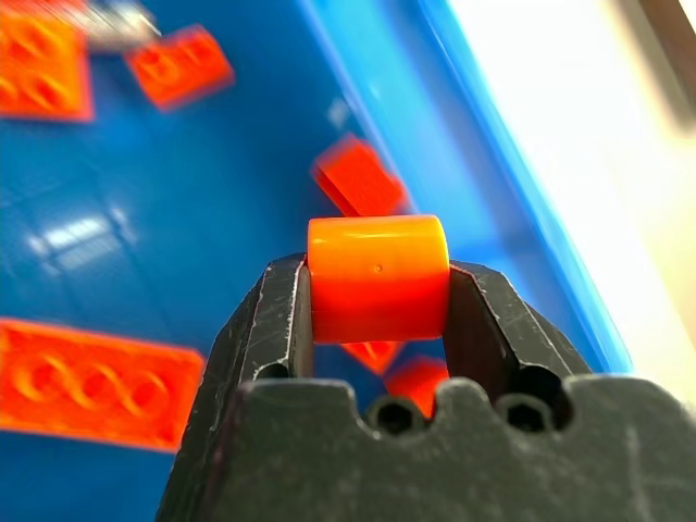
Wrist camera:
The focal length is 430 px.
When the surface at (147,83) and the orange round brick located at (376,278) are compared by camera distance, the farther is the surface at (147,83).
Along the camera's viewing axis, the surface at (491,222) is 5.6 inches out.
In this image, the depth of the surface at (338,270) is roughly 3.7 inches.
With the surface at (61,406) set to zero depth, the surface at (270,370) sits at -2.4 inches.
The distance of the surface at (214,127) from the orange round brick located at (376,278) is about 4.0 inches.
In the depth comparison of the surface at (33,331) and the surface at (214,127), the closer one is the surface at (33,331).
